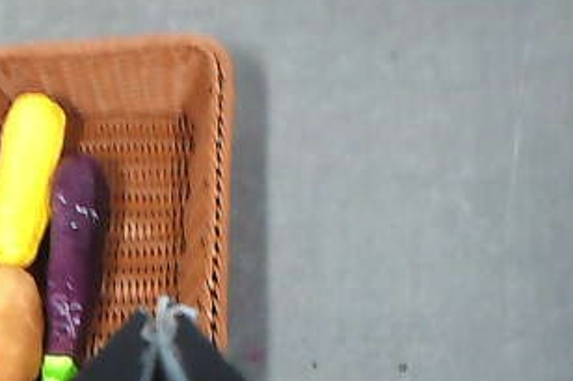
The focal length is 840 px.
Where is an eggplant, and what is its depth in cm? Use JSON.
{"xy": [69, 253], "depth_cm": 53.3}
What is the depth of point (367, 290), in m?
0.55
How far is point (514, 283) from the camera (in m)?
0.54
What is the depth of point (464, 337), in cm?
52.2
